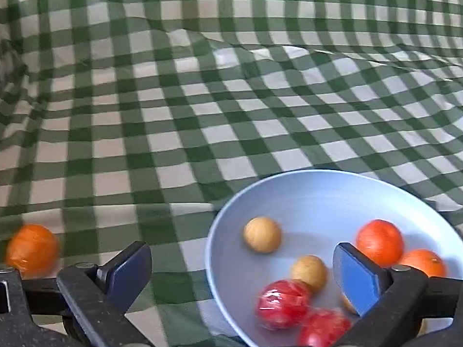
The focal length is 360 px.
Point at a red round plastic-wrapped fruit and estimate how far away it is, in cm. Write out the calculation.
Pixel: (282, 303)
Endpoints: (257, 302), (309, 307)
Size in pixels = √((309 − 257)² + (307 − 302)²) = 52 px
Real size ≈ 3.0 cm
Distance from the camera = focal length × real size ÷ size in pixels = 360 × 3.0 ÷ 52 = 20.8 cm
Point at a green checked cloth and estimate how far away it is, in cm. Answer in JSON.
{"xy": [204, 17], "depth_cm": 55.3}
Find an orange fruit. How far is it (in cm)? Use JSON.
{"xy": [380, 239], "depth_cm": 23.9}
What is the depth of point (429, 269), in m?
0.212
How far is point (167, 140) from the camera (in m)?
0.376
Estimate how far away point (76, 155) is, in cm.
33.3
